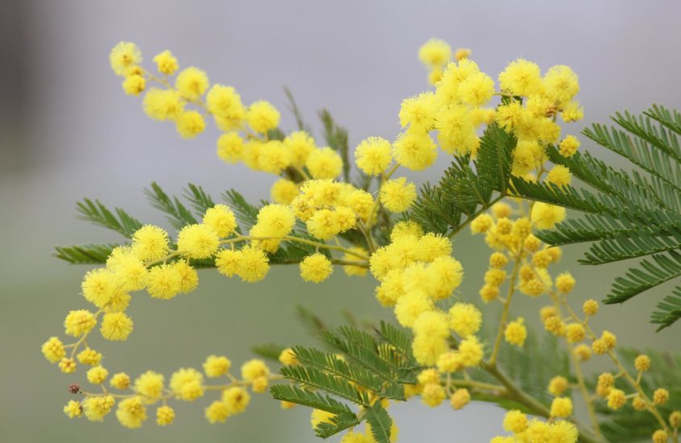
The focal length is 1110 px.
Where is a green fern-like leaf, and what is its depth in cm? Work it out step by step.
Location: (107, 217)
Opposite edges: (76, 204), (138, 229)
Apparent span = √((138 - 76)² + (229 - 204)²) = 67 px
Actual span ≈ 1.5 cm
Depth = focal length · actual span / apparent span = 1110 · 1.5 / 67 = 24.9 cm
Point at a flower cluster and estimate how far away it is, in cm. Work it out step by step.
Location: (163, 390)
Opposite edges: (72, 393), (277, 378)
Apparent span = √((277 - 72)² + (393 - 378)²) = 206 px
Actual span ≈ 4.5 cm
Depth = focal length · actual span / apparent span = 1110 · 4.5 / 206 = 24.2 cm
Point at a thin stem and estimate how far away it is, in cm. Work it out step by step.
Location: (506, 308)
Opposite edges: (492, 365), (521, 246)
Apparent span = √((521 - 492)² + (365 - 246)²) = 122 px
Actual span ≈ 2.5 cm
Depth = focal length · actual span / apparent span = 1110 · 2.5 / 122 = 22.7 cm
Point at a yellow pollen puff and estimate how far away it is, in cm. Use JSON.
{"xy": [415, 150], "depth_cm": 20.9}
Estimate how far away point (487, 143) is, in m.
0.20
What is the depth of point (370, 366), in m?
0.21
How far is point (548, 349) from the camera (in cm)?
28.0
